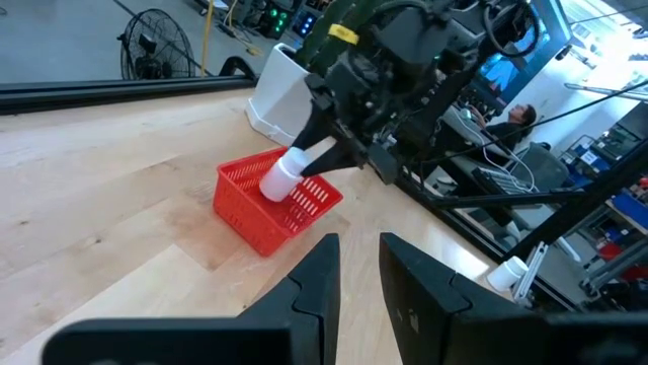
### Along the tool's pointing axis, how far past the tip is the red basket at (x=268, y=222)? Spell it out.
twenty-two centimetres

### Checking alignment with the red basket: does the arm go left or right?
left

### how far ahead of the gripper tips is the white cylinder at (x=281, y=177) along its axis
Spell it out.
thirty centimetres

